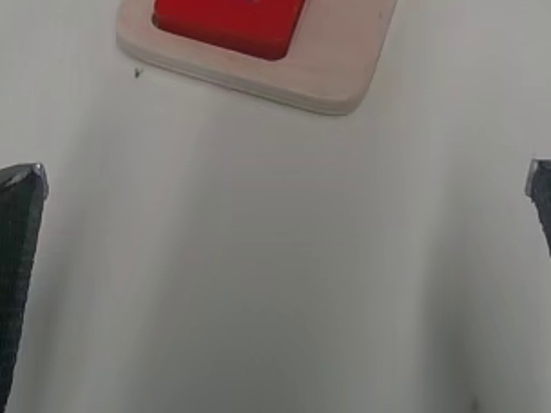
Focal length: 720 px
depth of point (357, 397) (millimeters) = 139
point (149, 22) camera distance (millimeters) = 160
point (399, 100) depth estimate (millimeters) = 159
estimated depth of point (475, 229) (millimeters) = 150
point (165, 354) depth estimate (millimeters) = 140
